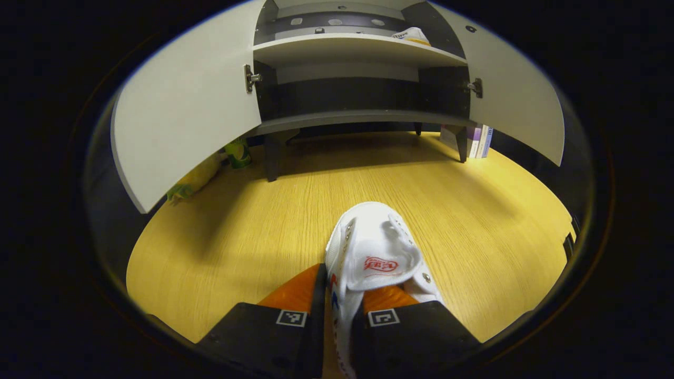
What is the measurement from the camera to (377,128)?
0.572m

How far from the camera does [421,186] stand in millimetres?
279

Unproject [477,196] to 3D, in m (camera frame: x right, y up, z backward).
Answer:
(0.266, -0.009, -0.237)

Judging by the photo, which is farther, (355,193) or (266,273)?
(355,193)

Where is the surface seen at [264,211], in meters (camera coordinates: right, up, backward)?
(-0.119, -0.037, -0.256)

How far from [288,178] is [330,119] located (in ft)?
0.532

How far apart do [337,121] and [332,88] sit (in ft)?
0.895

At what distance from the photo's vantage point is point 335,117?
26.0 cm

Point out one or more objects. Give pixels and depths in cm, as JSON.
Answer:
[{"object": "shoe cabinet", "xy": [358, 118], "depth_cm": 26.4}, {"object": "white canvas shoe", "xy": [375, 252], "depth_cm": 13.9}, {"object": "yellow wooden floor", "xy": [295, 210], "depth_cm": 25.5}]

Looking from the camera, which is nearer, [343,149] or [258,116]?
[258,116]

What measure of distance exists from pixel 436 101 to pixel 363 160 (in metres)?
0.326

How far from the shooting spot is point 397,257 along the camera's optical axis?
0.425 ft

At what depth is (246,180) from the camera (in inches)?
13.78

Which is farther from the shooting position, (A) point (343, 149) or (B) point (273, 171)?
(A) point (343, 149)

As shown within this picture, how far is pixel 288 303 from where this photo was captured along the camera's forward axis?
0.265 feet

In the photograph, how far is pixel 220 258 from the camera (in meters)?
0.176

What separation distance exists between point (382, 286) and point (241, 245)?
7.56 inches

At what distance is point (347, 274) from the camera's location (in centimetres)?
11.7
